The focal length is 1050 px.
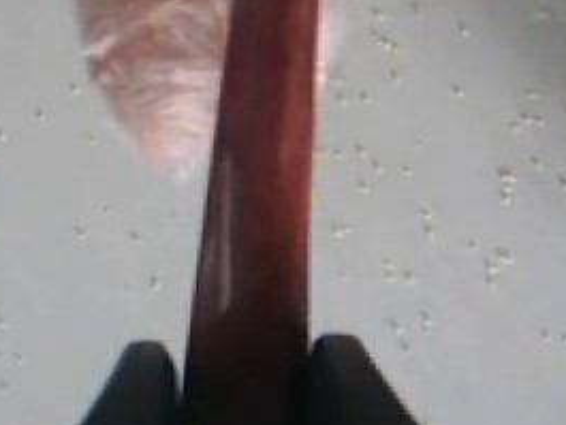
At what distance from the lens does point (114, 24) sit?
18.2cm

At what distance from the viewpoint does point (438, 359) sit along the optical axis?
0.29 metres

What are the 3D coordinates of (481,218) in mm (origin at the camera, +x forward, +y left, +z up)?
(279, -52, -1)

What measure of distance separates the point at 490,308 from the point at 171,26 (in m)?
0.14

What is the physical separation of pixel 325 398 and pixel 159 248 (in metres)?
0.19

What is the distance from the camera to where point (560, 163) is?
27.2 cm

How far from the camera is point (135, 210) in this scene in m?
0.29

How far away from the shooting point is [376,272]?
286 millimetres

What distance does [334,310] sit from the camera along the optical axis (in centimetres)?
29.0

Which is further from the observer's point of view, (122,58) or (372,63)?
(372,63)

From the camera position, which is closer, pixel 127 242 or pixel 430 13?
pixel 430 13

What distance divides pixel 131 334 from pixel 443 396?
0.287ft

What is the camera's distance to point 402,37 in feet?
0.89

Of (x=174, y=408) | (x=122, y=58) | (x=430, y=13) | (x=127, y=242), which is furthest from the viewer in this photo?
(x=127, y=242)

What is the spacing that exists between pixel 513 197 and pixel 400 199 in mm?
29

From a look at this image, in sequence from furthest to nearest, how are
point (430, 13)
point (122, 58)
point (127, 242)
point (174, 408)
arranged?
point (127, 242)
point (430, 13)
point (122, 58)
point (174, 408)

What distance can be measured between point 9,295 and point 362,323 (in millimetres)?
101

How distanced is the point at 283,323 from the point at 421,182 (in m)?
0.17

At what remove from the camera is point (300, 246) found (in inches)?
4.38

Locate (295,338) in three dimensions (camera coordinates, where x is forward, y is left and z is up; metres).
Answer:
(0.112, -0.001, -0.013)

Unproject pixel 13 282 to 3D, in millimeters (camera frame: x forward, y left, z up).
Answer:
(300, 77, -20)

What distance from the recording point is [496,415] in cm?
29.0

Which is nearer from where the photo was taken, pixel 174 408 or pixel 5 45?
pixel 174 408
